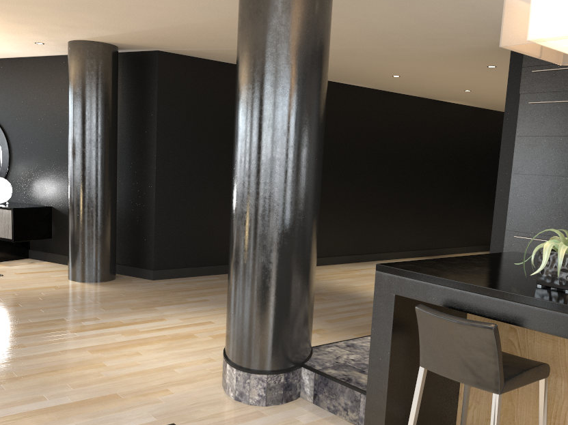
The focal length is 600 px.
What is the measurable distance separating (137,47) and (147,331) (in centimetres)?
353

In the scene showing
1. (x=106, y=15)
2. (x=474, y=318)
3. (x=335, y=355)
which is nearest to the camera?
(x=474, y=318)

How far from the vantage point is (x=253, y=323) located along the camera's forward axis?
3.66m

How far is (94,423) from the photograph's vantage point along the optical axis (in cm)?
333

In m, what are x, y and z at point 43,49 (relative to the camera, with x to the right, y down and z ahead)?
(-2.96, -2.00, 7.61)

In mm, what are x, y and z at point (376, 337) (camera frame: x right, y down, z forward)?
(429, 581, 2764)

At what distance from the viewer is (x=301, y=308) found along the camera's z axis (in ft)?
12.4

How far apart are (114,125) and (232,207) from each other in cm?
381

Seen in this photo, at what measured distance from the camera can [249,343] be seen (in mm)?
3683

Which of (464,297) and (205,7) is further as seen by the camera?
(205,7)

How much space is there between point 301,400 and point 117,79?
4.82 metres

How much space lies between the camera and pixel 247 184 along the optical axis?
3.65 metres

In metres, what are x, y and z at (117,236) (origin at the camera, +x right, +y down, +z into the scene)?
(-2.11, 0.31, 7.66)

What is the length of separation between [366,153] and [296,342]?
615 centimetres

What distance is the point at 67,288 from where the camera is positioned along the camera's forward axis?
6.71m

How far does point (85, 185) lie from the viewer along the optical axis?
22.9 feet

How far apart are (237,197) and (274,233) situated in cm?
34

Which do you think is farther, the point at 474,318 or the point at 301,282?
the point at 301,282

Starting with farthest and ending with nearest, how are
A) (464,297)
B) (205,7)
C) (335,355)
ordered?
(205,7) → (335,355) → (464,297)

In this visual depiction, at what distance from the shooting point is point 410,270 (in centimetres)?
263

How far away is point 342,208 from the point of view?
9339 mm

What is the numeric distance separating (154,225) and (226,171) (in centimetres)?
122

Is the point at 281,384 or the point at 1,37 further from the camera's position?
the point at 1,37
